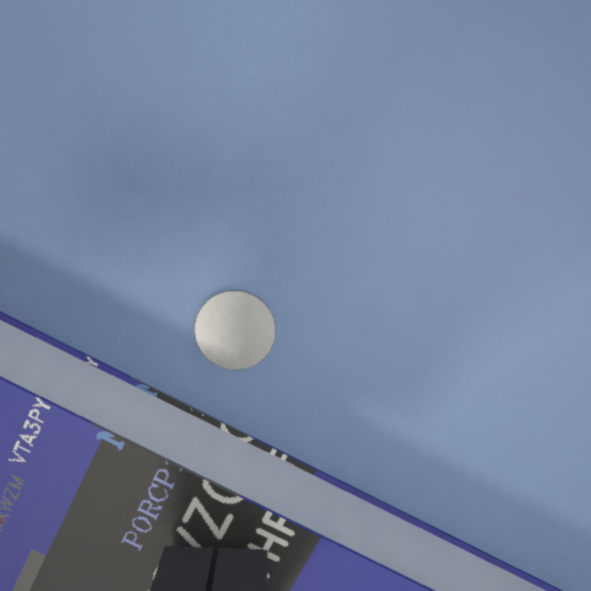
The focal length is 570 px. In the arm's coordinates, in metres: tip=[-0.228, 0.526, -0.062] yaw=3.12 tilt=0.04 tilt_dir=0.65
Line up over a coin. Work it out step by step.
Coin: at (235, 329)
Where the gripper would land: (217, 573)
Gap right in the image ≈ 0.000 m
Gap up in the image ≈ 0.042 m
Image right, in the arm's axes = (cos(yaw), sin(yaw)) = (cos(3.12), sin(3.12)) = (-1.000, 0.022)
Image up, in the arm's axes = (-sin(yaw), cos(yaw)) = (-0.022, -1.000)
Move = gap right × image right + gap up × image up = 0.000 × (-1.000, 0.022) + 0.042 × (-0.022, -1.000) = (-0.001, -0.042) m
Goal = tip + move = (-0.228, 0.526) + (-0.001, -0.042) = (-0.229, 0.484) m
Length of the move = √((-0.001)² + (-0.042)²) = 0.042 m
Lined up before moving (within 0.02 m)? 0.042 ≥ 0.02, so no
